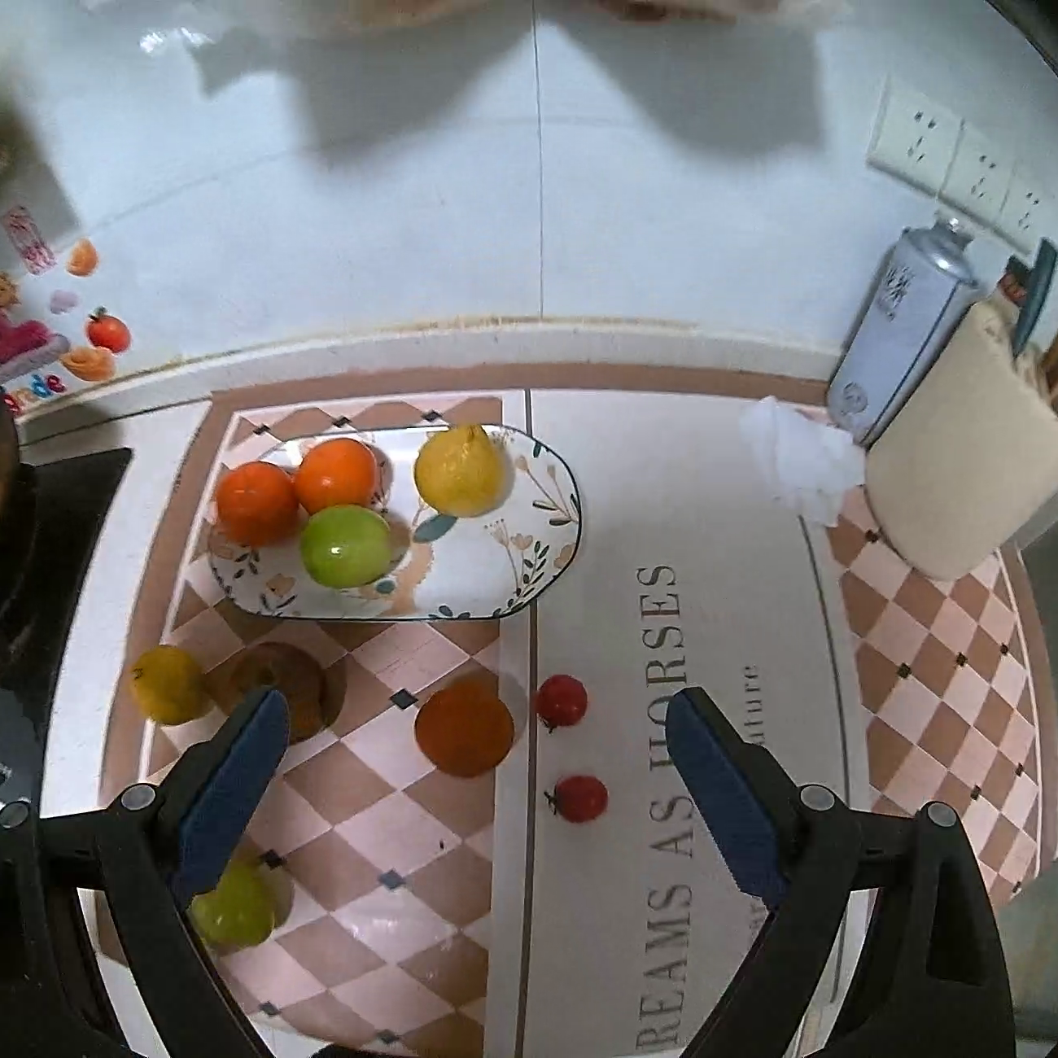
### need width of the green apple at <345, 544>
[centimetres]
6 cm

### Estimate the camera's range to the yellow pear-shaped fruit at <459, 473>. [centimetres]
32 cm

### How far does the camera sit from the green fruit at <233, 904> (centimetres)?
21 cm

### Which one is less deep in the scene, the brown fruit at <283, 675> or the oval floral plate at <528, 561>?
The brown fruit

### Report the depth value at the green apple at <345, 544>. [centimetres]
30 cm

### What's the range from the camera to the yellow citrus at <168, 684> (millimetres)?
277 mm

